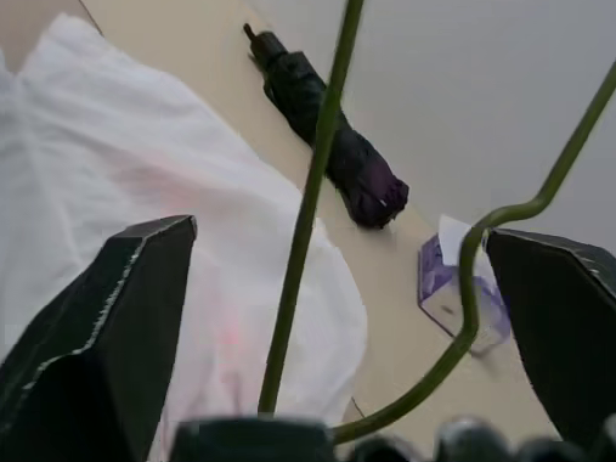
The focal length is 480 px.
<question>From this vantage point, how far off is the point at (x=323, y=333) (cm)?</question>
<answer>Roughly 30.9 centimeters from the viewpoint.</answer>
<question>Calculate the distance from the point at (x=170, y=102) to the point at (x=164, y=18). [cm]</question>
<answer>That's roughly 20.0 centimeters.</answer>
<question>Estimate the camera's range to the point at (x=595, y=315). [cm]</question>
<answer>Close to 6.9 centimeters.</answer>
<question>Tell me the distance from the viewpoint to the point at (x=164, y=18). [cm]</question>
<answer>Maybe 52.6 centimeters.</answer>
<question>How far away does the point at (x=418, y=279) sit from the point where this was shot (cm)?</question>
<answer>53.5 centimeters or so.</answer>
<question>Which one is less deep in the scene, the point at (x=249, y=350) or the point at (x=250, y=213)?</question>
<answer>The point at (x=249, y=350) sits closer.</answer>
<question>Check whether the distance from the camera to the point at (x=170, y=102) is below 31 centimeters.</question>
<answer>no</answer>
